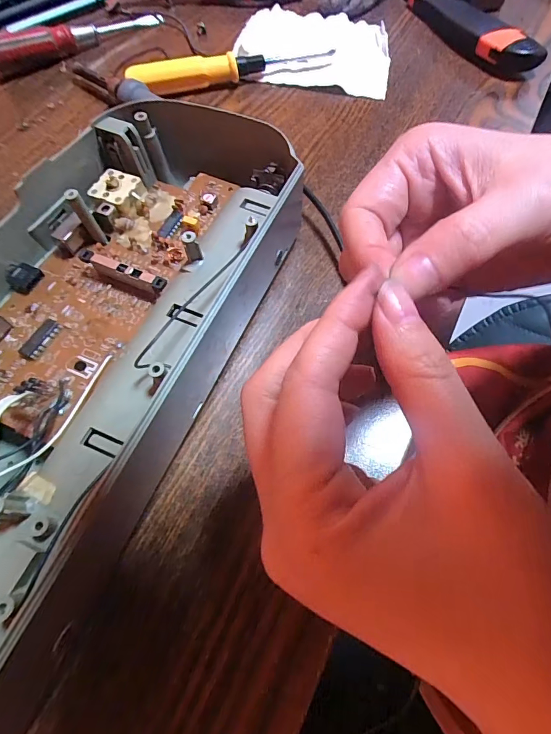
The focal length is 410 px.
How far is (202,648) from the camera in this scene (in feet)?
0.569

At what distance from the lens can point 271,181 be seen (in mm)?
219

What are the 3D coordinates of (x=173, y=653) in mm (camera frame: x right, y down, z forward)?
(-37, 107, 174)

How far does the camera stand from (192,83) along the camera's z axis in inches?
11.49

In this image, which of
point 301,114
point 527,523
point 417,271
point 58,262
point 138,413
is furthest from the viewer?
point 301,114

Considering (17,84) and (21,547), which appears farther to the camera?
(17,84)

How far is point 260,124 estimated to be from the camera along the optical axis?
0.210m

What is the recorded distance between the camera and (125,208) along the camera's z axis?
0.725 feet

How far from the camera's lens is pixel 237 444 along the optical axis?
201mm

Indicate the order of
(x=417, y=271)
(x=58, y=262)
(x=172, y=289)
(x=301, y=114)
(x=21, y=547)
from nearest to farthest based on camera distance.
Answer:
(x=417, y=271) < (x=21, y=547) < (x=172, y=289) < (x=58, y=262) < (x=301, y=114)

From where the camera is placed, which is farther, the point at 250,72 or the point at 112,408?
the point at 250,72

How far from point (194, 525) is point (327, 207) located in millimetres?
198

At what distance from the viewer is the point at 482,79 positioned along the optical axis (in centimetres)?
30.1

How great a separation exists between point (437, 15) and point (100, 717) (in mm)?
511

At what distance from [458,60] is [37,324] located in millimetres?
378

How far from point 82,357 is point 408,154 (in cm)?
16.2

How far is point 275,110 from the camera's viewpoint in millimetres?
294

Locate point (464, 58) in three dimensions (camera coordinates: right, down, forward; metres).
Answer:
(0.163, -0.268, 0.313)

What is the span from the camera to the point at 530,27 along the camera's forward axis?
1.105ft

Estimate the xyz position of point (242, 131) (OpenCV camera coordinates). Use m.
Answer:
(-0.017, -0.133, 0.219)

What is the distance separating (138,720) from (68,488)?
0.088 m

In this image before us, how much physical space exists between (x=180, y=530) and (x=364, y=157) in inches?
10.03

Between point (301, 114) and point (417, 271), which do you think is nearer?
point (417, 271)
